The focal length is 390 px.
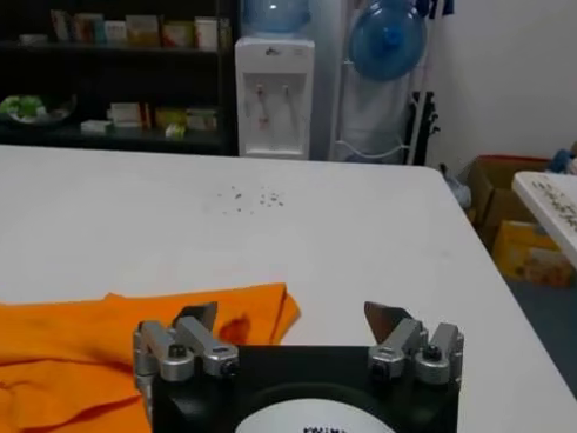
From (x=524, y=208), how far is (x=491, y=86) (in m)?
0.576

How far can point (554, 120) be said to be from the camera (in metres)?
1.854

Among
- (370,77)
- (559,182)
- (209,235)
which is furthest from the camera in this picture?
(370,77)

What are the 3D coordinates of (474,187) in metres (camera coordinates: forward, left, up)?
(1.900, -0.889, 0.138)

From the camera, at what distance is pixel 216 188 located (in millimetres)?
622

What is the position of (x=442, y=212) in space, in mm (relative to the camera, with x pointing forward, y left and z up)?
(569, -221, 6)

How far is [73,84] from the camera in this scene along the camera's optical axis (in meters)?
1.878

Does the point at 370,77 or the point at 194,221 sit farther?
the point at 370,77

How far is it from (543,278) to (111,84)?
2.124 meters

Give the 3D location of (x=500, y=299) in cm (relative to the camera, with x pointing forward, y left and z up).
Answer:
(41.5, -22.2, -8.7)

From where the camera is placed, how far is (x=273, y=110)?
1.549 metres

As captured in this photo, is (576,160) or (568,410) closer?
(568,410)

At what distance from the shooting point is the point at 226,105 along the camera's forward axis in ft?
5.986

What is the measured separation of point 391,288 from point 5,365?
0.377m

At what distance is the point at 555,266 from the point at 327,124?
113.4 cm

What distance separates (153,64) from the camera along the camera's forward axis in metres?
1.808

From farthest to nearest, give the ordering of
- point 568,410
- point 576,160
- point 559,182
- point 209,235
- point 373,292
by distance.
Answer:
1. point 576,160
2. point 559,182
3. point 209,235
4. point 373,292
5. point 568,410

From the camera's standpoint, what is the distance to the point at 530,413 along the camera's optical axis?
0.305 metres

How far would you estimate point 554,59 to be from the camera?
1.724 metres

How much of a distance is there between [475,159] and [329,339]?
187.0 centimetres

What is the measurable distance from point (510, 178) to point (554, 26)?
25.88 inches

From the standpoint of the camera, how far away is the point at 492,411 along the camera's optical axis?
30.6 cm

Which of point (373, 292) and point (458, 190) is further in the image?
point (458, 190)
